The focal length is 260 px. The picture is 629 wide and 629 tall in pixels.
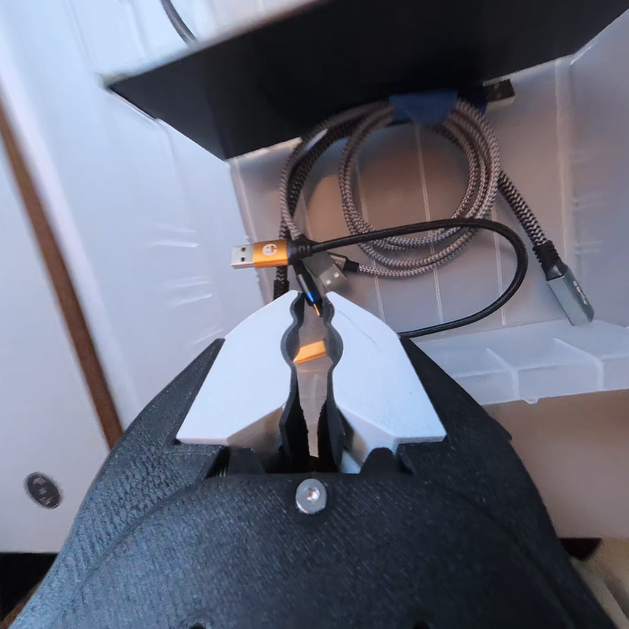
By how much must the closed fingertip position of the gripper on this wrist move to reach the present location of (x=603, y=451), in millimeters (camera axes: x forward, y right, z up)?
(22, 182, -95)

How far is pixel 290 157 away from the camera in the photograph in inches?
5.46

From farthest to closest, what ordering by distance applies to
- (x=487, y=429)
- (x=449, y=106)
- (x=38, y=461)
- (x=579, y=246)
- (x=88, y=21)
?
(x=38, y=461), (x=579, y=246), (x=449, y=106), (x=88, y=21), (x=487, y=429)

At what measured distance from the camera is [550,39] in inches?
4.26

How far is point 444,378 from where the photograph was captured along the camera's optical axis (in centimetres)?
7.8

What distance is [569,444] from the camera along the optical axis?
0.168 metres

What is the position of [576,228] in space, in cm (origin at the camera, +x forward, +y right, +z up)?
(14.1, 14.0, 4.6)

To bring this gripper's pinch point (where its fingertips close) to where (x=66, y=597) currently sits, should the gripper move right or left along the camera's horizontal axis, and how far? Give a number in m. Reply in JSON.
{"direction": "left", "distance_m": 0.038}

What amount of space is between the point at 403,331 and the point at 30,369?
272 mm

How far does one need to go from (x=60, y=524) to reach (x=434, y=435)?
1.068 ft

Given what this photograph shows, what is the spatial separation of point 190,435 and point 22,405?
0.245 metres

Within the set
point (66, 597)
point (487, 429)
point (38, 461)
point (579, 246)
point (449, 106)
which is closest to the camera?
point (66, 597)

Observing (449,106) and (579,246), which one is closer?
(449,106)

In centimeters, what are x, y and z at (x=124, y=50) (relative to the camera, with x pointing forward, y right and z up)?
(9.6, -6.9, 9.6)

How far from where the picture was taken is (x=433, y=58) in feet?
0.340

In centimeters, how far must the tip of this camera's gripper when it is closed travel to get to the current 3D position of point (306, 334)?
3.9

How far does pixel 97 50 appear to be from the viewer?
8.8 centimetres

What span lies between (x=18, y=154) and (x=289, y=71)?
19.6 centimetres

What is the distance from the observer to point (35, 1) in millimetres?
74

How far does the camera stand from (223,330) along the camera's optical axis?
0.132 metres

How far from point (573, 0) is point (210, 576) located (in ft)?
0.614

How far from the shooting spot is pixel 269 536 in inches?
1.75

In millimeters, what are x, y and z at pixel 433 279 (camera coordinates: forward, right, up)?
(157, 71, 21)

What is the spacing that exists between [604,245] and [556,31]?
0.095m

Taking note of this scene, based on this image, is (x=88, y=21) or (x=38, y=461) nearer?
(x=88, y=21)

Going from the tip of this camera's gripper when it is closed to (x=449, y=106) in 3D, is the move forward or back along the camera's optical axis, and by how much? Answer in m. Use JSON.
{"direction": "back", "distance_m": 0.022}

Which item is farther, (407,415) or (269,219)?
(269,219)
